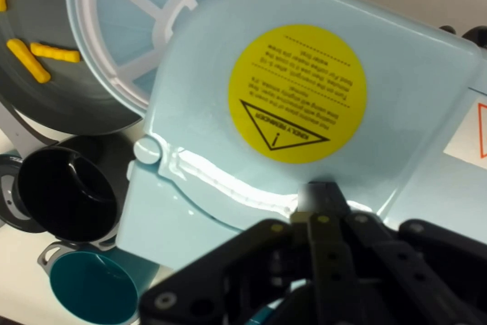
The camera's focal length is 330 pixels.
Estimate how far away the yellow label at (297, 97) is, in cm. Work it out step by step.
Real size: about 6.5 cm
Edges: (297, 24), (297, 163)
Size in pixels = 163 - 24 = 139 px
Depth = focal length * real size / size in pixels = 330 * 6.5 / 139 = 15.4 cm
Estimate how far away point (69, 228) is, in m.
0.39
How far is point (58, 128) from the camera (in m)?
0.38
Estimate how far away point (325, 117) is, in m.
0.16
